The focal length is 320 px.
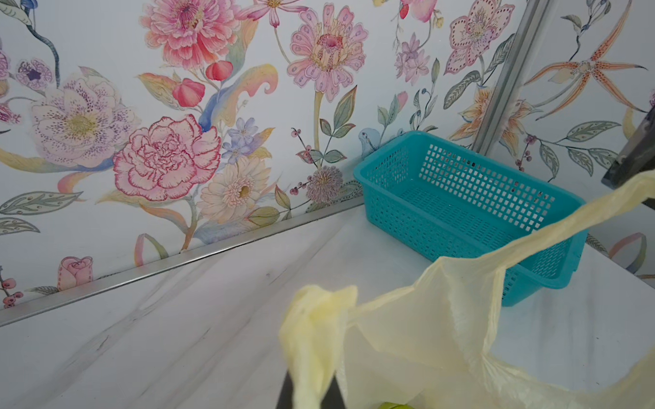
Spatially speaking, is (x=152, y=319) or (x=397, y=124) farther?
(x=397, y=124)

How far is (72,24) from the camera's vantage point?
335 mm

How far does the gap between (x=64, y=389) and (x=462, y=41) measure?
2.742 feet

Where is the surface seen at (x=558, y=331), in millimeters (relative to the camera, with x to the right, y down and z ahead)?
(346, 177, 516)

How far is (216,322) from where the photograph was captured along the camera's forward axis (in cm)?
45.9

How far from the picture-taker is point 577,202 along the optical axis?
59.1cm

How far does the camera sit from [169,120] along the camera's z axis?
0.444 metres

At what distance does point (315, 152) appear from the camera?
24.45 inches

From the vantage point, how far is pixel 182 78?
0.424 m

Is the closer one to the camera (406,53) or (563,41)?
(406,53)

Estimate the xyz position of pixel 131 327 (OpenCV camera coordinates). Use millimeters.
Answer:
(-270, 157, 440)

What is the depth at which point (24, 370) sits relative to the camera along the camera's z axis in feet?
1.264

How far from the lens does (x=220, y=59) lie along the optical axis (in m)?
0.436

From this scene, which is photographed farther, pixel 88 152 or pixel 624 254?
pixel 624 254

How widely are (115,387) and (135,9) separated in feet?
1.372

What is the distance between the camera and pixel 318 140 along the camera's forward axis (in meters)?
0.612

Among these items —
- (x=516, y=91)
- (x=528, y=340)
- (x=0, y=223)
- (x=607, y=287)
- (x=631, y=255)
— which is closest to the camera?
(x=0, y=223)

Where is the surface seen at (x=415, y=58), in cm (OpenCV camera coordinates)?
(16.9, -27.0, 63.1)

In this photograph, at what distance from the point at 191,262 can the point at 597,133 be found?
2.692 feet

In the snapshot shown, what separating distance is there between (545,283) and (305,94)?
0.432m

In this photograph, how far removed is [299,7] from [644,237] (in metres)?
0.750

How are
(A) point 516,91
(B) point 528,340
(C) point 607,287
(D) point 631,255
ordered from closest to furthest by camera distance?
(B) point 528,340, (C) point 607,287, (D) point 631,255, (A) point 516,91

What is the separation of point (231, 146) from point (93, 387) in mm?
344
